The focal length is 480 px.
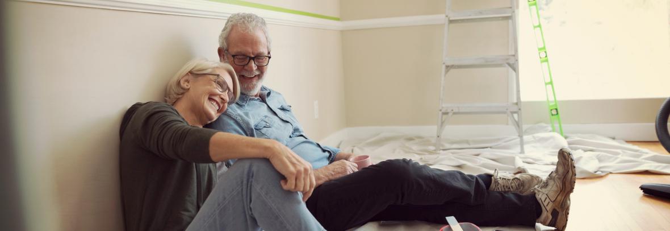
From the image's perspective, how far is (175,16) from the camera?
168 centimetres

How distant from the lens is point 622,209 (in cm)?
204

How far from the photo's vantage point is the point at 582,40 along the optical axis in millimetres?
3688

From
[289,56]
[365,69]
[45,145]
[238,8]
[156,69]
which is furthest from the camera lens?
[365,69]

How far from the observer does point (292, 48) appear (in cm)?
282

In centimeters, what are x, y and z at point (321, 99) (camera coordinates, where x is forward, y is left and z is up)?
(341, 10, 12)

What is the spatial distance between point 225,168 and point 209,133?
1.51 ft

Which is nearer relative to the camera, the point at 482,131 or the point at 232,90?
the point at 232,90

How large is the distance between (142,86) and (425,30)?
8.85 ft

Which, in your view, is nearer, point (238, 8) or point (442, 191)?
point (442, 191)

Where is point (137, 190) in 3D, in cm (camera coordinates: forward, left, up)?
(126, 52, -20)

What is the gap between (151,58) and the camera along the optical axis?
1.52 metres

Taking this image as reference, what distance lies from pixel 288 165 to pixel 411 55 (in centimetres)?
284

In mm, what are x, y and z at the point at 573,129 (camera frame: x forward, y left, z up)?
(3660, -1827, -107)

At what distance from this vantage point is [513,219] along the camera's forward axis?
5.64 feet

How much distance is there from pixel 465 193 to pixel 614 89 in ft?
8.87

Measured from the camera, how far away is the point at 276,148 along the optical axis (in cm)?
116

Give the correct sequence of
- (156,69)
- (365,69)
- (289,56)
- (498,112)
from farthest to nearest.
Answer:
(365,69), (498,112), (289,56), (156,69)

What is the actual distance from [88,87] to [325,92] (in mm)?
2340

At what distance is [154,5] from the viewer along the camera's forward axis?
154cm

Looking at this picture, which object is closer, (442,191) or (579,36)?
(442,191)

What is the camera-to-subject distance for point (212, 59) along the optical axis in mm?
1938

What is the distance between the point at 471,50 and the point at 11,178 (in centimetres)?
368
